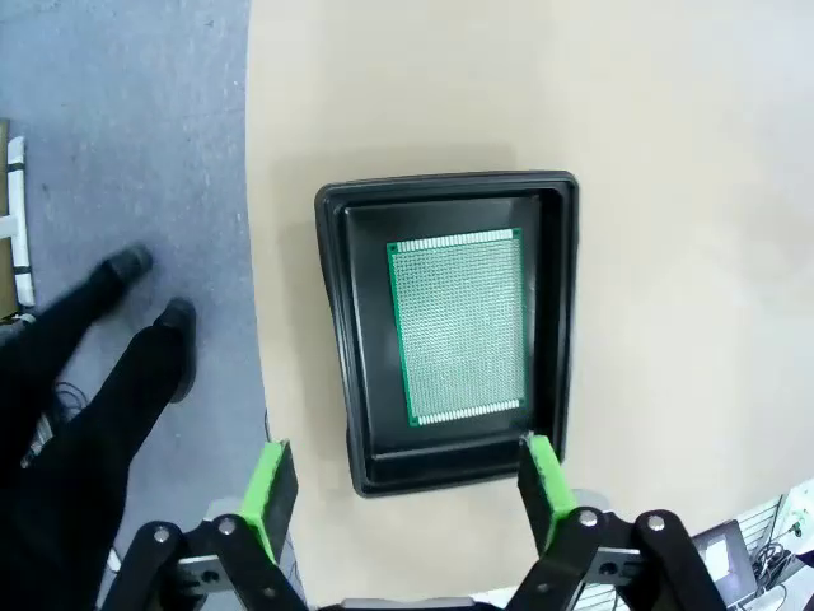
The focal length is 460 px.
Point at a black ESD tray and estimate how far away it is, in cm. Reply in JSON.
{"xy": [397, 457], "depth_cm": 29.0}
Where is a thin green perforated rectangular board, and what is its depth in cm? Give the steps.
Pixel: (455, 285)
Edges: (398, 335), (524, 319)
Apparent span = sqrt((524 - 398)^2 + (335 - 319)^2) = 127 px
Real span ≈ 7.9 cm
Depth = focal length * real span / apparent span = 460 * 7.9 / 127 = 28.6 cm
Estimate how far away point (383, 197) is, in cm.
22.1
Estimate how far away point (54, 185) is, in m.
0.944
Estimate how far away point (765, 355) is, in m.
0.327
